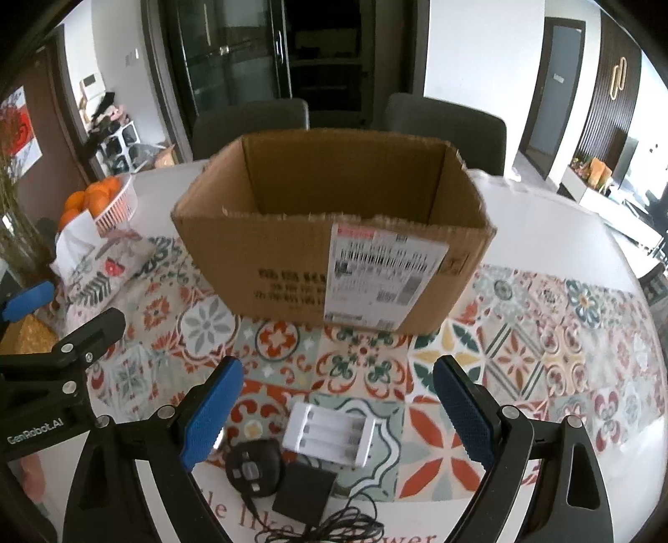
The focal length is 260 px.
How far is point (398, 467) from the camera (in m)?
0.187
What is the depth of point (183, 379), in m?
0.238
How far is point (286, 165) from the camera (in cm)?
26.9
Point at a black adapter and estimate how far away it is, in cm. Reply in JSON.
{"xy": [305, 493], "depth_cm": 15.5}
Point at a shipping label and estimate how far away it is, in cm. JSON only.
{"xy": [384, 272], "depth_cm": 18.1}
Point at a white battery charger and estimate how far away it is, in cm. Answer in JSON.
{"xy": [330, 435], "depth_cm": 20.5}
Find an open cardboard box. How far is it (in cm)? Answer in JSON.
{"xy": [334, 251], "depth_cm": 17.0}
